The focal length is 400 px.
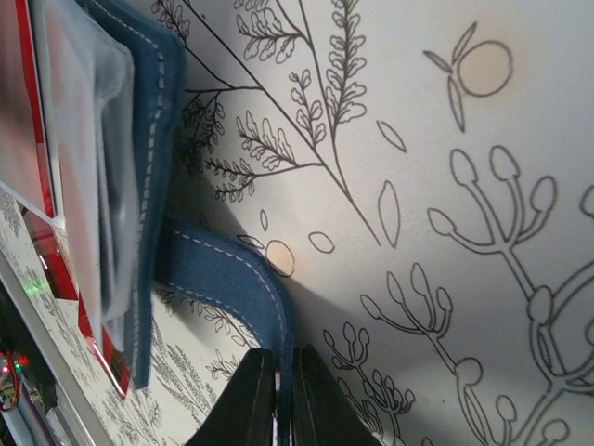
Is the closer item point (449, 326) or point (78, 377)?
point (449, 326)

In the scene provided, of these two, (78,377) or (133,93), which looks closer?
(133,93)

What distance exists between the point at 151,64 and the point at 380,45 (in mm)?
44

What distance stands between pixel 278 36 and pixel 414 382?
6.9 centimetres

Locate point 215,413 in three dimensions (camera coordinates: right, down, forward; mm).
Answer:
(-13, 30, 61)

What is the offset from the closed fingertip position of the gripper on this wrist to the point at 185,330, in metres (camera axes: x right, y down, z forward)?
(-0.036, 0.002, 0.040)

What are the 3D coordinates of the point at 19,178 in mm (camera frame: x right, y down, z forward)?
(-116, -18, 159)

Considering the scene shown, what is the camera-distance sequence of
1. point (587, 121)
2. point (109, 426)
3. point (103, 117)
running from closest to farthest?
point (587, 121) < point (103, 117) < point (109, 426)

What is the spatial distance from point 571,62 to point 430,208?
25 mm

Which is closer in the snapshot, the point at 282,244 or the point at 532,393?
the point at 532,393

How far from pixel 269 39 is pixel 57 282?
22.0 cm

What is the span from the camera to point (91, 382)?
25.3cm

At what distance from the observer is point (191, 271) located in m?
0.106

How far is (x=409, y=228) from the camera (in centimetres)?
6.7

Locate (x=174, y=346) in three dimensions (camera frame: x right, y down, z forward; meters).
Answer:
(-0.046, 0.046, 0.146)

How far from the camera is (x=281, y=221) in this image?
0.087 meters

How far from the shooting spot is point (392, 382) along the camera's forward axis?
8.0 cm

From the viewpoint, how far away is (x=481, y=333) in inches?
2.53

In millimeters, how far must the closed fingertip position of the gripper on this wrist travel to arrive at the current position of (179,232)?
44

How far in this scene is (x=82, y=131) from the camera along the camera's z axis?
82mm

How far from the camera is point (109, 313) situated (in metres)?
0.106

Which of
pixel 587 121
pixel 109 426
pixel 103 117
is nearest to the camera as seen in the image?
pixel 587 121

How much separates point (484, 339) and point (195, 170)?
75 mm

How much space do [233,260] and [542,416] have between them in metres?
0.067

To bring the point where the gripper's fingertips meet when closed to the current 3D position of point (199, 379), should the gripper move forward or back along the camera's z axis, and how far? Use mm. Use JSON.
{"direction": "forward", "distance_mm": 44}

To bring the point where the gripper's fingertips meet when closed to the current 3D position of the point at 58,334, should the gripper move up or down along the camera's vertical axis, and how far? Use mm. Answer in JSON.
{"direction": "down", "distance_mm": 46}

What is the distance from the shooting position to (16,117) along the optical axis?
13.7 centimetres
